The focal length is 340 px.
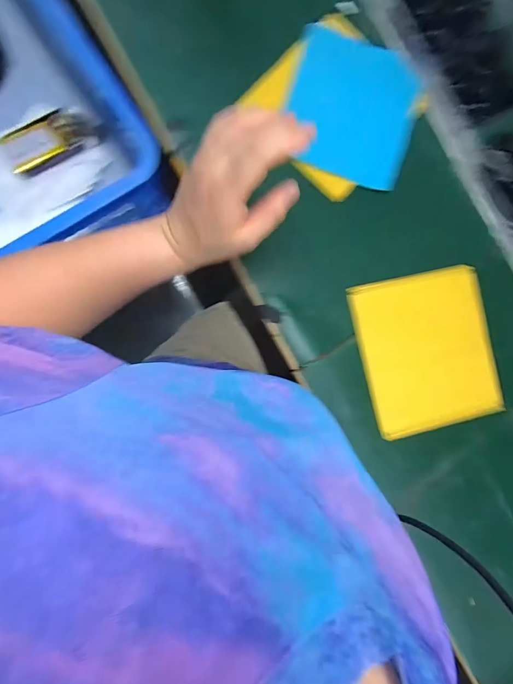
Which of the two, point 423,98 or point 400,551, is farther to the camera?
point 423,98

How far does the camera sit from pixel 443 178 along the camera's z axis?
0.393 m

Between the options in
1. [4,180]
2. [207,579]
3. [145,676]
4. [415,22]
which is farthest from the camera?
[4,180]

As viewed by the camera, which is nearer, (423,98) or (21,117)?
(423,98)

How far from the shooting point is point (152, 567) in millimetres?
106

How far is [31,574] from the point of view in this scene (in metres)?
0.087

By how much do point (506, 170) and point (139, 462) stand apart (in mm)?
489

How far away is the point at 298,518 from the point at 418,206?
1.281 ft

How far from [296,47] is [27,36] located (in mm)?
462

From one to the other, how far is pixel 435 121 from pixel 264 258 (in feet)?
0.853

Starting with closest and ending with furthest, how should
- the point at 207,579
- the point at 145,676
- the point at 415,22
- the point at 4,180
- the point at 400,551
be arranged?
1. the point at 145,676
2. the point at 207,579
3. the point at 400,551
4. the point at 415,22
5. the point at 4,180

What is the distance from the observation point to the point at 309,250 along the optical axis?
44.0 cm

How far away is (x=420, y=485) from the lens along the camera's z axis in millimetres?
402

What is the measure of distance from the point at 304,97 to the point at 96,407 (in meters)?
0.410

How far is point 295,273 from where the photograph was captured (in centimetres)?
44.7

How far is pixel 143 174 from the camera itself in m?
0.405

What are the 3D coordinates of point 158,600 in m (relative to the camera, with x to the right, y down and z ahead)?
(-0.029, 0.076, 0.102)

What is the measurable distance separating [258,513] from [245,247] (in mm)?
213

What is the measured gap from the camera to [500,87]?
1.337ft

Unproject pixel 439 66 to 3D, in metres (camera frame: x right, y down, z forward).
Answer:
(0.216, -0.324, 0.403)

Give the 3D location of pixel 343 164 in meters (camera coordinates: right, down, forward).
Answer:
(0.102, -0.208, 0.402)

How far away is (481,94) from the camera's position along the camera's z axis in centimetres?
40.5

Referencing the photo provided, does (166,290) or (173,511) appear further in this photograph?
(166,290)
